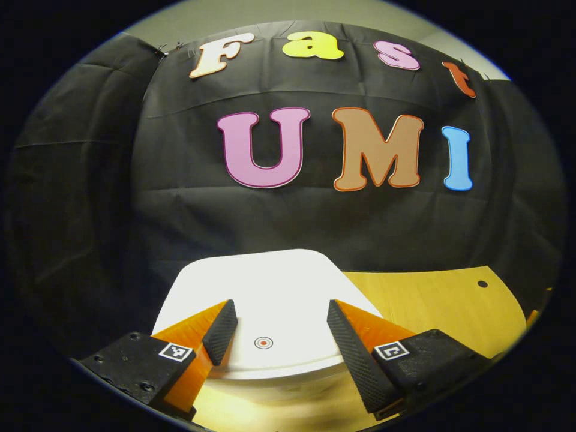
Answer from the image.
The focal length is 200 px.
Query: What depth would a depth sensor at the camera report for the spot at (148, 257)? Roughly is fine. Write numbers in words.
Result: Twenty-seven inches.
Query: Give me the range from the camera to the spot at (350, 344). Roughly is fine. Write numbers in words.
Result: Three inches.
Query: The spot at (228, 108) is how far from the camera? Roughly is fine. Write numbers in words.
Result: Twenty-two inches.
Query: Which of these is closer to the viewer: the spot at (428, 145) or the spot at (164, 210)?
Result: The spot at (428, 145).
Query: Using depth, how far is the spot at (414, 260) from the spot at (228, 108)? Roughly is fine. Write numbers in words.
Result: Thirty-eight inches.
Query: Please tell me the depth of the spot at (414, 260) as seen from the camera. Roughly is fine. Write numbers in words.
Result: Twenty-four inches.
Query: Estimate the distance from the camera to the spot at (336, 242). Roughly is fine. Write numbers in words.
Result: Twenty-six inches.
Query: how far is it the spot at (336, 242) to the spot at (350, 344)
Roughly is fine. Write numbers in words.
Result: Twenty-three inches.
